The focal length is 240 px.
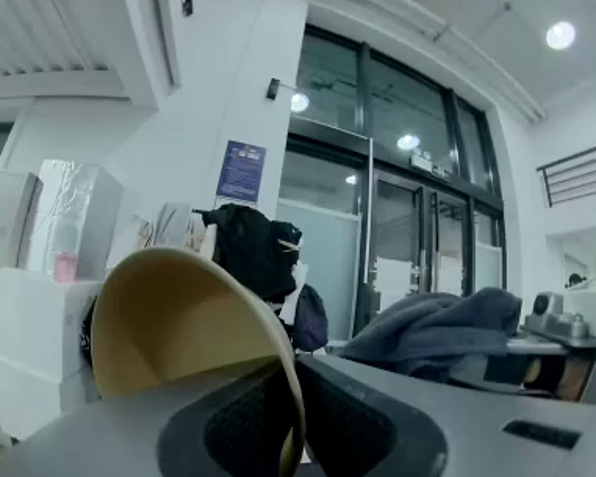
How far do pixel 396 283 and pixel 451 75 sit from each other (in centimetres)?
340.7

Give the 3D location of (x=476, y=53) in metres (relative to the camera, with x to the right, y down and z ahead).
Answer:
(2.722, -2.794, 2.558)

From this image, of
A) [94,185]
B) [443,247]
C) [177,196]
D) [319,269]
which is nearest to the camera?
[94,185]

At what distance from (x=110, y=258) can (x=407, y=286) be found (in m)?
2.504

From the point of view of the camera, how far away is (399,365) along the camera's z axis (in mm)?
147

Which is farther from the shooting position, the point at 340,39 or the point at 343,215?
the point at 340,39

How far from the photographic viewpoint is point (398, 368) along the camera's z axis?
0.146m

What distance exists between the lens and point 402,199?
99.21 inches

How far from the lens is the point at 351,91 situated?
2713 mm

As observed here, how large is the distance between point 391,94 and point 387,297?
105.48 inches

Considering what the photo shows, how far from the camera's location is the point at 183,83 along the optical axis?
1.622 meters

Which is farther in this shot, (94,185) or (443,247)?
(443,247)

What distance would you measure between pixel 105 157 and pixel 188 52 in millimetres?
1199

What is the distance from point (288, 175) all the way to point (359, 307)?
1.389 meters

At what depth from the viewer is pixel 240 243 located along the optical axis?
3.968 ft

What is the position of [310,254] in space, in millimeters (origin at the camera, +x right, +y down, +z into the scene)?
(112, 139, 2086)

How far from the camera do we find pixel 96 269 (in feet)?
3.791

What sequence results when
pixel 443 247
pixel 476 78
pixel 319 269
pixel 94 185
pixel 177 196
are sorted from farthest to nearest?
pixel 476 78 > pixel 443 247 > pixel 319 269 > pixel 177 196 > pixel 94 185

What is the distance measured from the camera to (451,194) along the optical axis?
2.709m

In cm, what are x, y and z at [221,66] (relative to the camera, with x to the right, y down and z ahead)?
(-65.3, -150.8, 173.8)

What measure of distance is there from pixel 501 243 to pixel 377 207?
2.402 metres

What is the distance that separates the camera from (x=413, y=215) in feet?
8.296

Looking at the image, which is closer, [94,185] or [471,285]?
[94,185]
